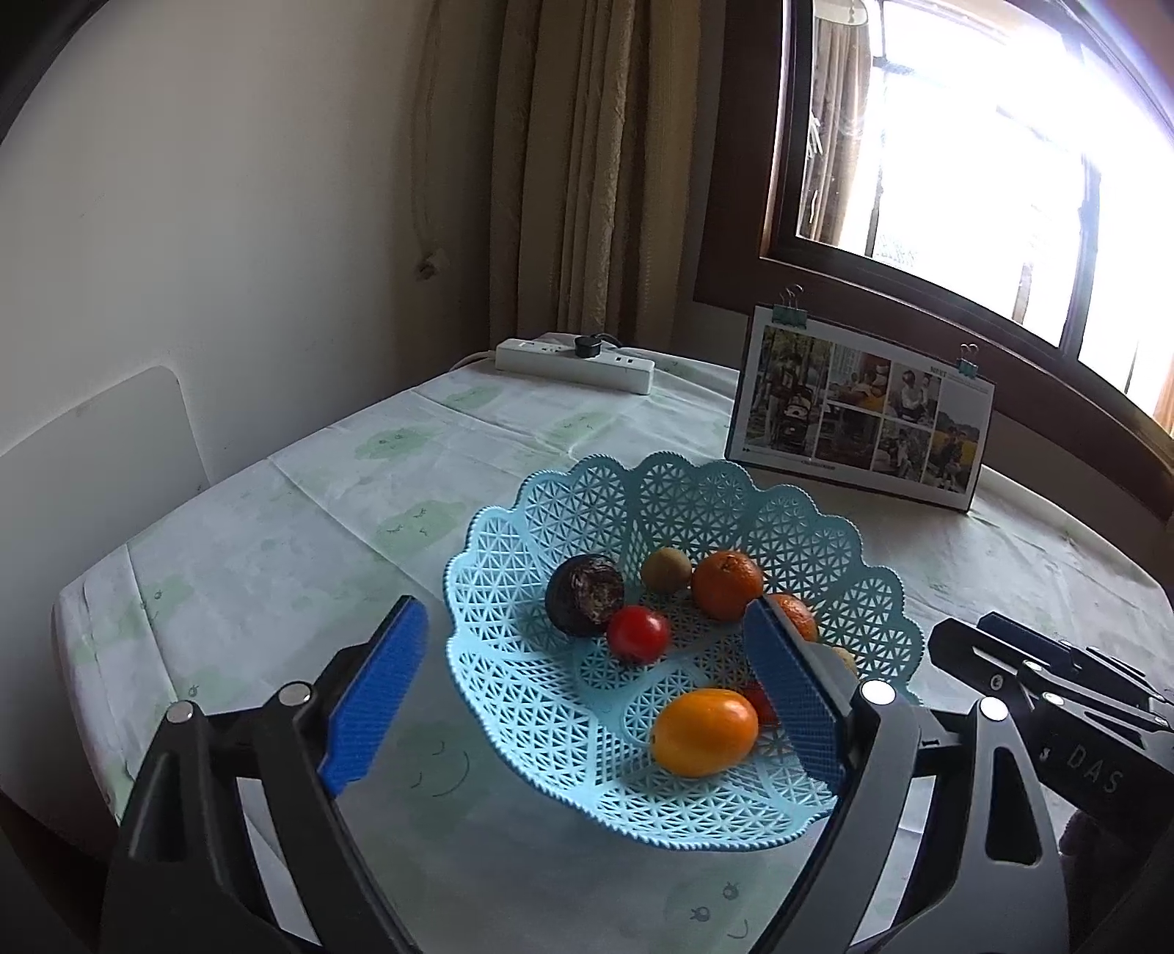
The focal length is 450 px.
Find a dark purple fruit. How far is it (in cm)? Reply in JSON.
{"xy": [585, 594], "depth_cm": 20.5}
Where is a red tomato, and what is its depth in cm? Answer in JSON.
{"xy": [637, 634], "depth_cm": 19.3}
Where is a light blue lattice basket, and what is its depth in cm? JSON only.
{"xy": [564, 713], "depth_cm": 17.5}
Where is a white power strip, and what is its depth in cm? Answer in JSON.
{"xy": [544, 359], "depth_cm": 50.9}
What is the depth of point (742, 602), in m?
0.215
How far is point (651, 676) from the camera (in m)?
0.199
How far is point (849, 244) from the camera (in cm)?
77.0
